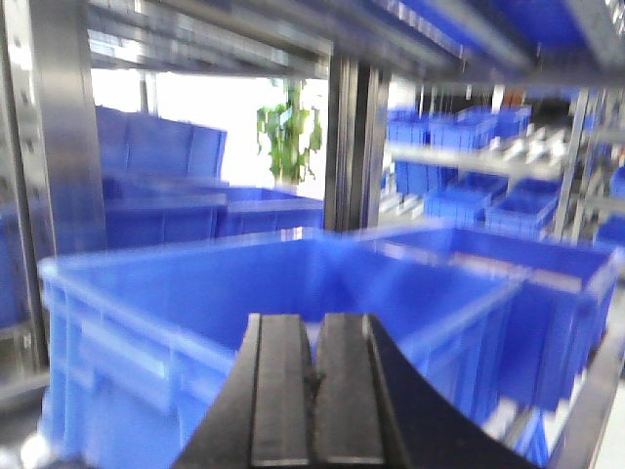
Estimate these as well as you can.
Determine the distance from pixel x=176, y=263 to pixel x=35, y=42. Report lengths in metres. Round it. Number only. 0.25
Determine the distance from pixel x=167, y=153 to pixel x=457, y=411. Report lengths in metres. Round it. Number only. 1.25
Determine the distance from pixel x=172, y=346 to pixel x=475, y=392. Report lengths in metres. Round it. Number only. 0.33
